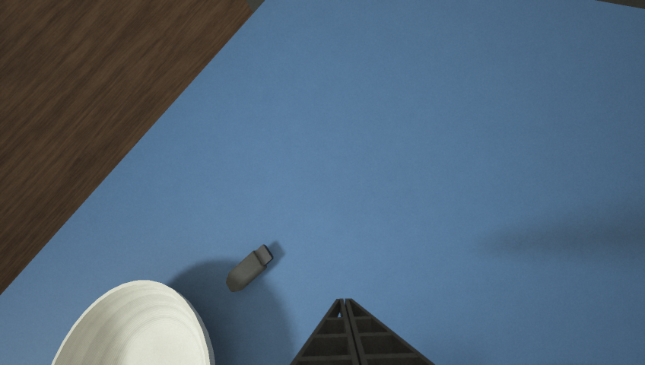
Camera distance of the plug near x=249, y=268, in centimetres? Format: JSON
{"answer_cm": 18.7}
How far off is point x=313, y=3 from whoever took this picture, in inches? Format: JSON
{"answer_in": 11.1}
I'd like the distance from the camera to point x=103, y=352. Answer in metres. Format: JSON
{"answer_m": 0.196}
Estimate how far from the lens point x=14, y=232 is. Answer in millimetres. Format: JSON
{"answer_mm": 482}
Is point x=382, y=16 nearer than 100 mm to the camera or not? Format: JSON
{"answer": false}
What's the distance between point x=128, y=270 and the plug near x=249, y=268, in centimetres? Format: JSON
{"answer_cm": 13.7}
